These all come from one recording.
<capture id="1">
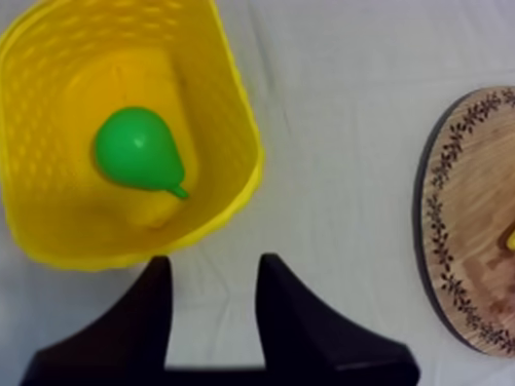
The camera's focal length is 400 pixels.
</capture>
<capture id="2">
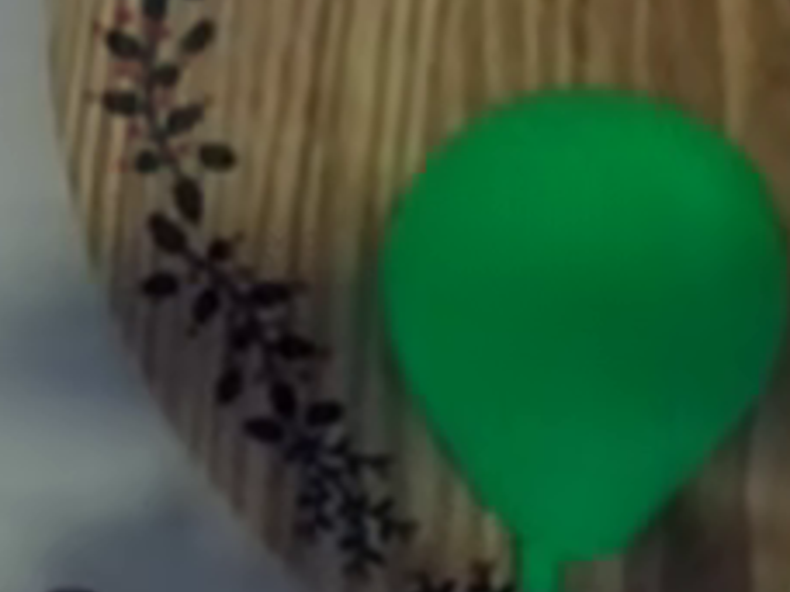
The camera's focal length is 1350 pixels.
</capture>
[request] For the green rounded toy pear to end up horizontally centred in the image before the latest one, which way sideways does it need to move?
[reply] right
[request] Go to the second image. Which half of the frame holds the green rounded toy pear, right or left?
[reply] right
